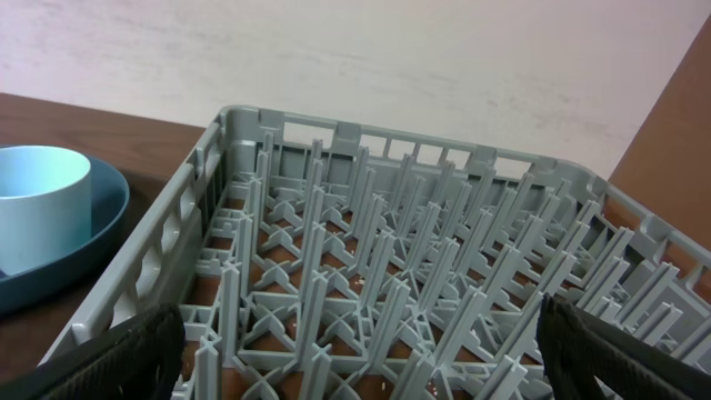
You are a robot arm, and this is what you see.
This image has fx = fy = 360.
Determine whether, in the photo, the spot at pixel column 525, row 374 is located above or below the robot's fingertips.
below
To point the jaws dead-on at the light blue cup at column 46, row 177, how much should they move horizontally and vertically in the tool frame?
left 246 mm; down 32 mm
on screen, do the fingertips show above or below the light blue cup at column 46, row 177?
below
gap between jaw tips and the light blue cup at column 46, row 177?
~315 mm
